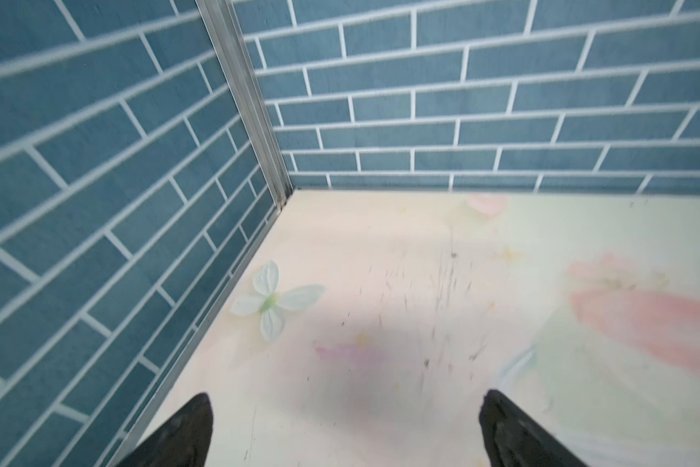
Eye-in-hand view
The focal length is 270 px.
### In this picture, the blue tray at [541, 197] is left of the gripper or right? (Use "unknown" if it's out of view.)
unknown

